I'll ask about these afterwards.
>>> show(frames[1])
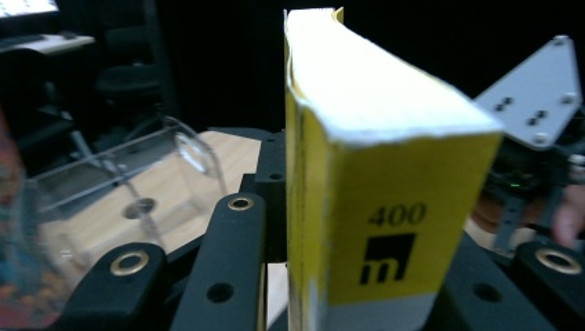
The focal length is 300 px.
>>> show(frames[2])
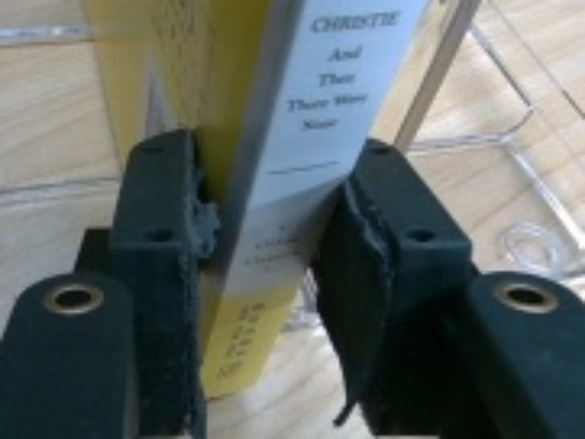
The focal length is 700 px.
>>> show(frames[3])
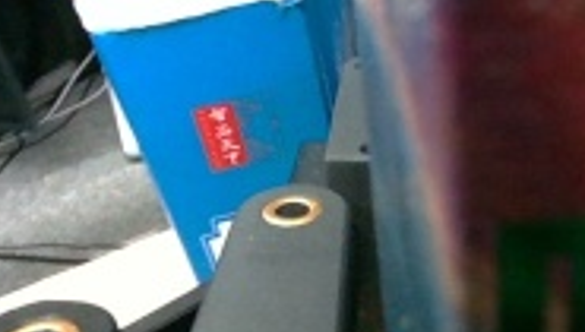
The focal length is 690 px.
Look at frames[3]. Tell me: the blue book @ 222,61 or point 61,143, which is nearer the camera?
I'd say the blue book @ 222,61.
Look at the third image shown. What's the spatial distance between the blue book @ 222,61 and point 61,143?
About 1779 millimetres.
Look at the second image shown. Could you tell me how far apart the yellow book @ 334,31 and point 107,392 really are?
~41 millimetres
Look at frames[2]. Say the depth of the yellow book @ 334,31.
It's about 70 millimetres away.
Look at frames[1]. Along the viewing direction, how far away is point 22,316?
217 millimetres.
